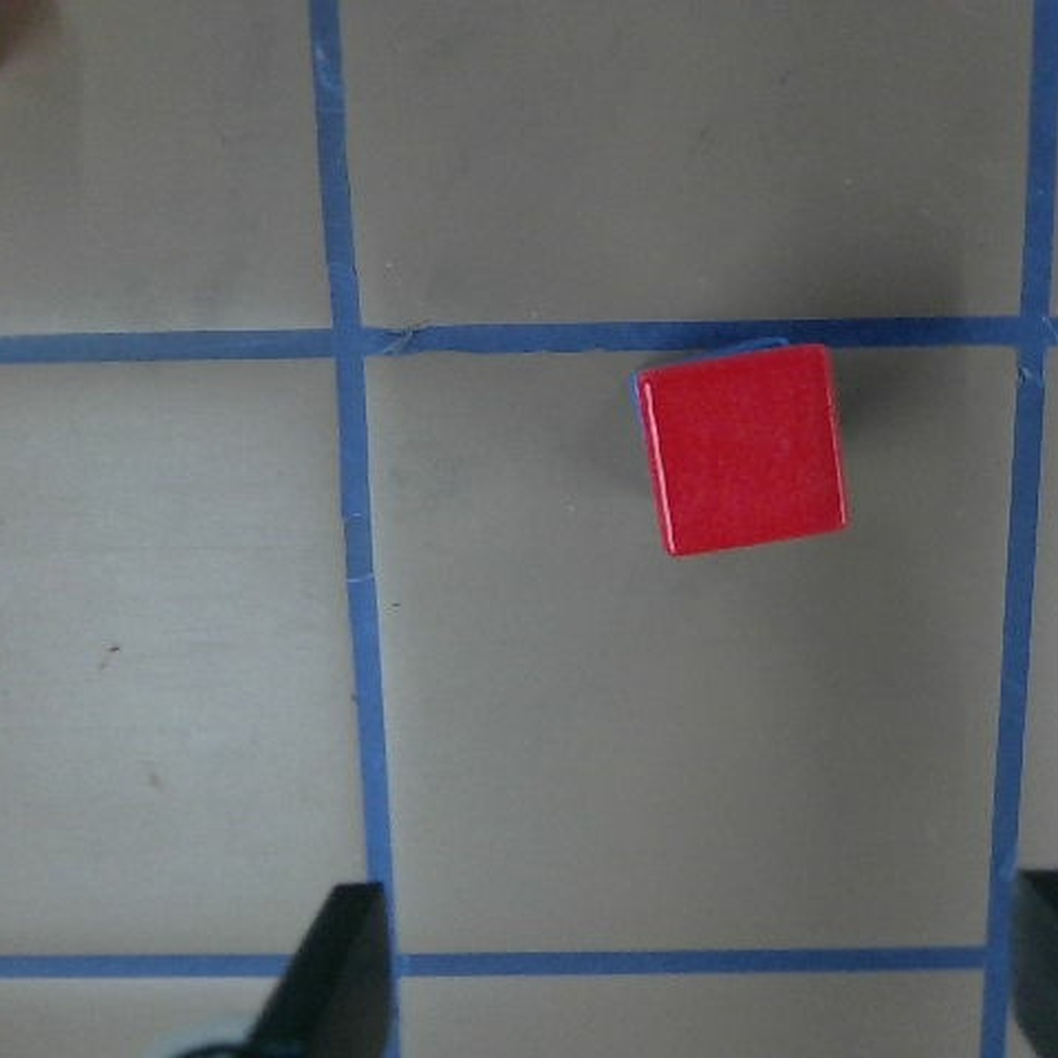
The red block at 741,424 sits 30.5 centimeters from the camera.
The width of the red block at 741,424 is 5.6 centimeters.
